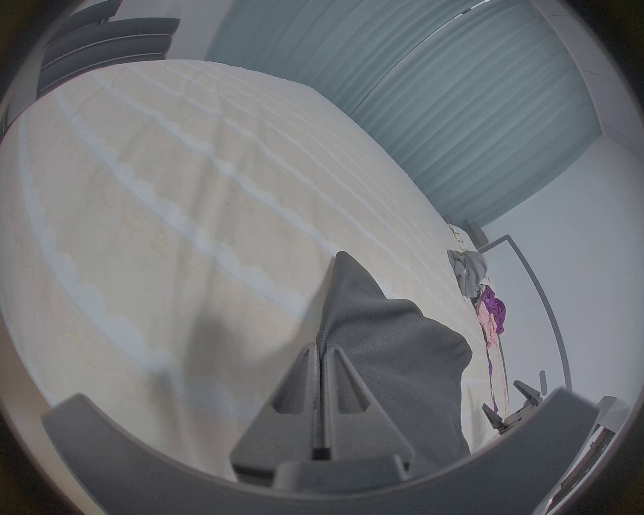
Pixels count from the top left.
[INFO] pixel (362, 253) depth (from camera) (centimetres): 21.4
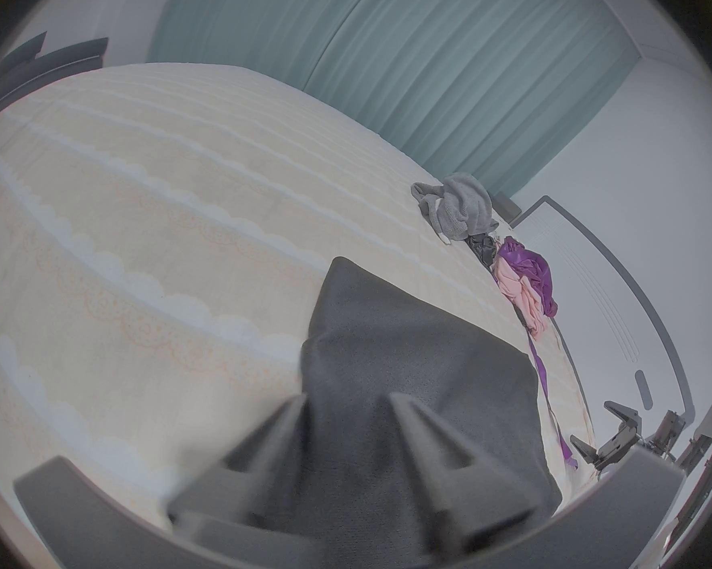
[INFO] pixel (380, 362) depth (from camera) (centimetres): 11.7
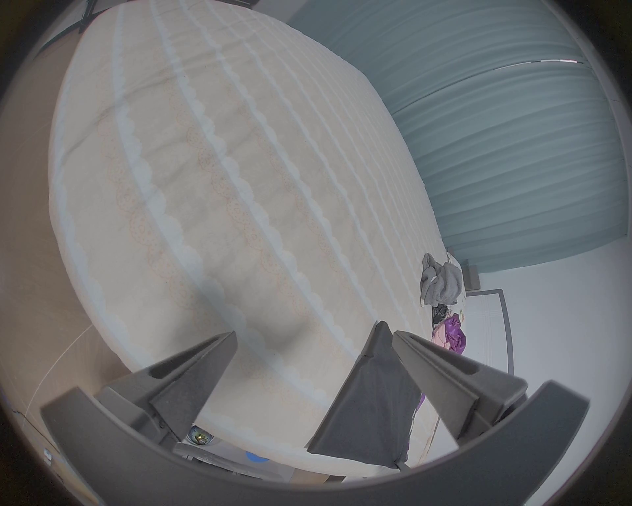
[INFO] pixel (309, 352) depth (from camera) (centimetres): 17.1
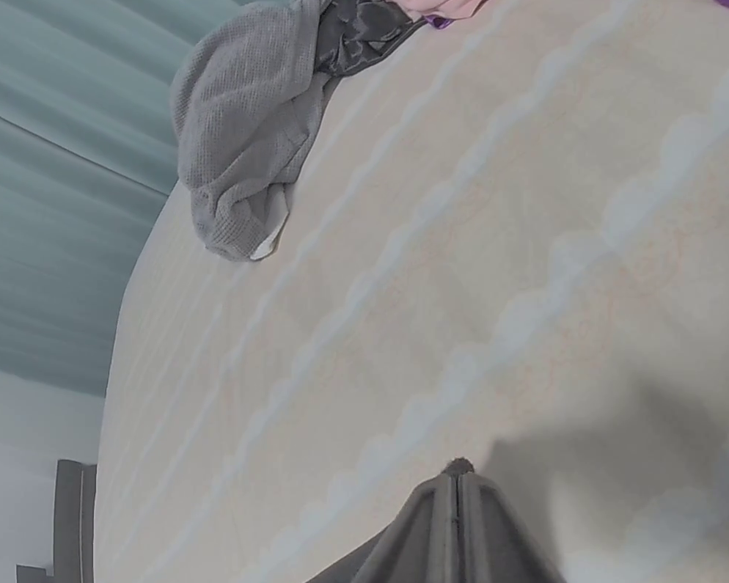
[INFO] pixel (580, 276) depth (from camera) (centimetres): 10.6
